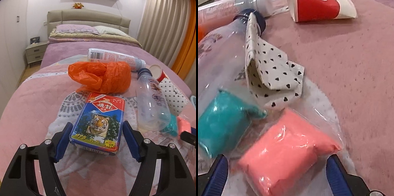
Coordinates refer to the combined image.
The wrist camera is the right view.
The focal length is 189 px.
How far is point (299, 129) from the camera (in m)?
0.12
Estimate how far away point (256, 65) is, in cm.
13.7
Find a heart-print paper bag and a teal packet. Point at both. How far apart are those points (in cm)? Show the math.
Heart-print paper bag: at (270, 67), depth ≈ 15.0 cm
Teal packet: at (221, 125), depth ≈ 13.5 cm
Gap in the image plane ≈ 5.8 cm
Depth gap = 15.0 - 13.5 = 1.5 cm
Distance = √(gap in the image plane² + depth gap²) = √(5.8² + 1.5²) = 6.0 cm
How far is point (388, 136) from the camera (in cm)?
11.9
